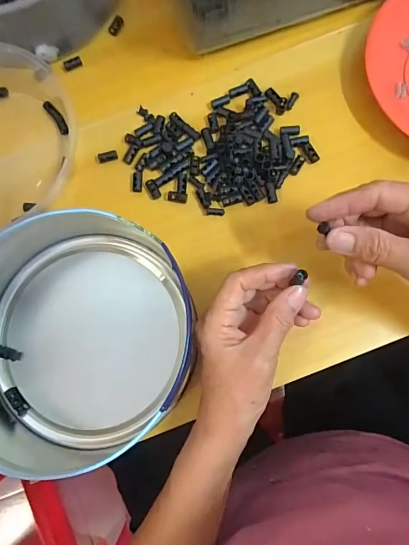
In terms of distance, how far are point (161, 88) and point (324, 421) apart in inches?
17.33

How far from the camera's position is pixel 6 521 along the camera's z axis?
33.69 inches

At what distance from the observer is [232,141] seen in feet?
1.15

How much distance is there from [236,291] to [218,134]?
0.17m

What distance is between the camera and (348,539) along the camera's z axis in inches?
9.09

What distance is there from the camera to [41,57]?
1.229ft

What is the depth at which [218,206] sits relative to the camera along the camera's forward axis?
0.35m

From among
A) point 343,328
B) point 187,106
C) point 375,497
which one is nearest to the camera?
point 375,497

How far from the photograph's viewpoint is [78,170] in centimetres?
36.9

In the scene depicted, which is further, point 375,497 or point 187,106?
point 187,106

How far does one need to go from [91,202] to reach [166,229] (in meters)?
0.08

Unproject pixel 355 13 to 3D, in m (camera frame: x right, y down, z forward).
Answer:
(0.151, -0.259, 0.375)

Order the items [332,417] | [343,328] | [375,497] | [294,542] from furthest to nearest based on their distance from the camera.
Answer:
[332,417], [343,328], [375,497], [294,542]

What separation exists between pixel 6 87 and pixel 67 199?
0.14 m

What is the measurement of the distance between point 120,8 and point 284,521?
495 mm

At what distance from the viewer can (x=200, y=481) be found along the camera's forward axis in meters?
0.28

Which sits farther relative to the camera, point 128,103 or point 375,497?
point 128,103

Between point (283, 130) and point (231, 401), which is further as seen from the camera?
point (283, 130)

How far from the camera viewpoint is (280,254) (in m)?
0.35

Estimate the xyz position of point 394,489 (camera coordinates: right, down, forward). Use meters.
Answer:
(0.147, 0.168, 0.291)

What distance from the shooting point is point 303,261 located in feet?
1.13

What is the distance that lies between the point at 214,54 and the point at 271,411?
0.48 metres

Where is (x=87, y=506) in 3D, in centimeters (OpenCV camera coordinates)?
(-24.0, 47.8, 76.6)
